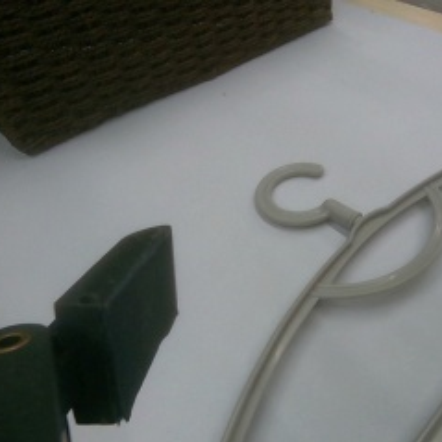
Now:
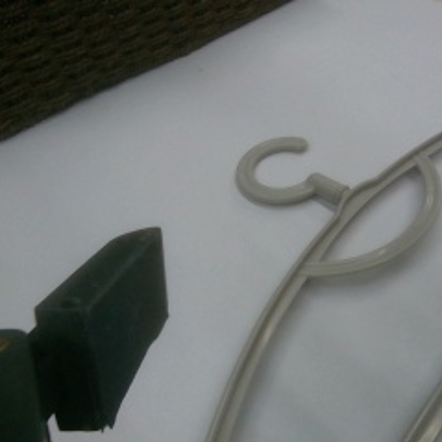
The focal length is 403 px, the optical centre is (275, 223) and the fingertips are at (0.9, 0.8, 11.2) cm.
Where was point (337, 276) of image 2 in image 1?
[348, 298]
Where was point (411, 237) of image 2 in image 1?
[420, 264]
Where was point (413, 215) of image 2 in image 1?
[422, 243]
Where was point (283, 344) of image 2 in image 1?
[295, 361]
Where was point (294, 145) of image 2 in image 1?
[311, 170]
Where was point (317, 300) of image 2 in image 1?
[328, 320]
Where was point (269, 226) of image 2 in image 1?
[284, 248]
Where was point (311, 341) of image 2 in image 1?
[321, 359]
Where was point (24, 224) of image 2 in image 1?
[54, 233]
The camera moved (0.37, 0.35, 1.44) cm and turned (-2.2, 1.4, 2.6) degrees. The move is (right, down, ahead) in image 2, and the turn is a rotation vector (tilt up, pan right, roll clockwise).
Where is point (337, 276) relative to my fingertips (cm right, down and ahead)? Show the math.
Same point in image 1: (348, 298)
Lens distortion: small
With the camera's turn undone = (348, 298) rotated by (2.2, -1.4, -2.6) degrees = (340, 279)
Disparity in x = 340 - 337 = 3 px, too small to triangulate
Estimated depth ~ 20.7 cm
Right of the camera = (x - centre x) * depth / focal length = (337 - 275) * 20.7 / 403 = 3.2 cm
Down from the camera = (y - centre y) * depth / focal length = (276 - 223) * 20.7 / 403 = 2.7 cm
From the fingertips = (right, down, depth) - fingertips = (3.2, 2.7, 20.7) - (0.9, 0.8, 11.2) = (2.3, 1.9, 9.5) cm
Is that point where the fingertips would close? no
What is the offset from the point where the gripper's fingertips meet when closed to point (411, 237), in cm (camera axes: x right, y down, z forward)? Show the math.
Same point in image 1: (420, 264)
Lens distortion: small
With the camera's turn undone = (420, 264) rotated by (2.2, -1.4, -2.6) degrees = (410, 242)
Disparity in y = 242 - 237 = 5 px, too small to triangulate
Estimated depth ~ 21.6 cm
Right of the camera = (x - centre x) * depth / focal length = (411 - 275) * 21.6 / 403 = 7.3 cm
Down from the camera = (y - centre y) * depth / focal length = (237 - 223) * 21.6 / 403 = 0.8 cm
From the fingertips = (right, down, depth) - fingertips = (7.3, 0.8, 21.6) - (0.9, 0.8, 11.2) = (6.4, 0.0, 10.4) cm
Is that point where the fingertips would close? no
